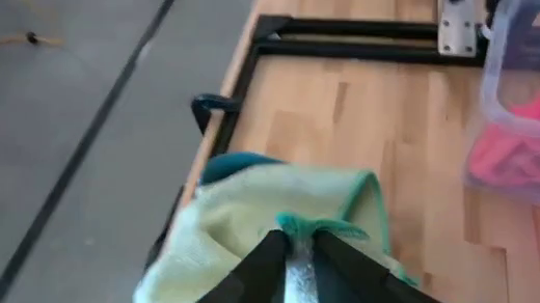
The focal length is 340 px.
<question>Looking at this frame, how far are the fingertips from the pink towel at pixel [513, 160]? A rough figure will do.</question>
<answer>Roughly 14 inches.</answer>
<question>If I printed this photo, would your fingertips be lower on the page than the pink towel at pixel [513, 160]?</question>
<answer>Yes.</answer>
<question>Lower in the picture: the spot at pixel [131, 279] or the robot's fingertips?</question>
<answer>The spot at pixel [131, 279].</answer>
